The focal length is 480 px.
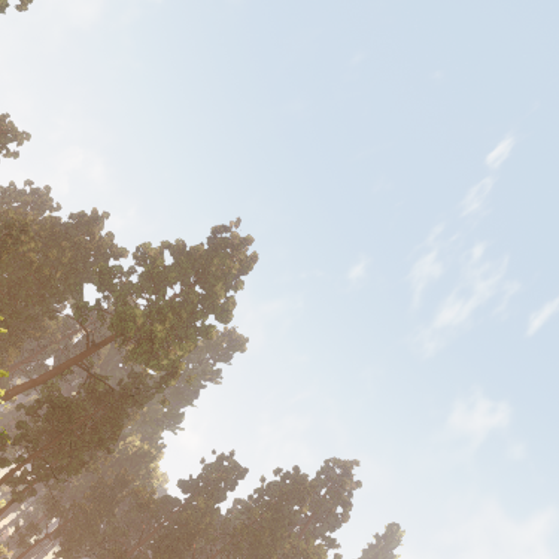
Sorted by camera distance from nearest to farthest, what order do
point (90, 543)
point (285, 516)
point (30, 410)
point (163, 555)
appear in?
1. point (30, 410)
2. point (163, 555)
3. point (90, 543)
4. point (285, 516)

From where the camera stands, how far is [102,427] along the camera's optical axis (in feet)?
190

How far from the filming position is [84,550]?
213 ft

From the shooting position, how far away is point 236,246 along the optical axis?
68826 mm

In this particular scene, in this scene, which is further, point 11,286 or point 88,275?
point 88,275

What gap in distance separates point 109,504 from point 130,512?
11.0 ft

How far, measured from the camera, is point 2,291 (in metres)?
59.5

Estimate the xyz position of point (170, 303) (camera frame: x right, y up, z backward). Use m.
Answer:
(-13.86, -3.34, -60.14)

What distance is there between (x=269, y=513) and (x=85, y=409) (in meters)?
30.3

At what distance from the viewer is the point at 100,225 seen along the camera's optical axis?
67.9 meters

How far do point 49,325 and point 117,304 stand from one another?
19.8 metres

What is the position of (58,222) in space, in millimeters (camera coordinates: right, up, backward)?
(-29259, 7124, -63474)

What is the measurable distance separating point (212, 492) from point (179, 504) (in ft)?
21.3

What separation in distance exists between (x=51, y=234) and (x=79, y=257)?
4.27 meters

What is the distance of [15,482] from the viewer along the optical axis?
5163 centimetres

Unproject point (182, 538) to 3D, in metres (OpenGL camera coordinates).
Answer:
(-13.38, -35.96, -61.83)

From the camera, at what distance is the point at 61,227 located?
65.2 metres

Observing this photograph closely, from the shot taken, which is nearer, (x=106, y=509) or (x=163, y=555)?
(x=163, y=555)

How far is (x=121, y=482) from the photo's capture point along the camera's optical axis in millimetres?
65359

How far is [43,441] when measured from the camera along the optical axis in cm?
5725

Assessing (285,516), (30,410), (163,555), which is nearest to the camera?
(30,410)

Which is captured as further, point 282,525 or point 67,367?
point 282,525

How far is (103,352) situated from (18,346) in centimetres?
1648
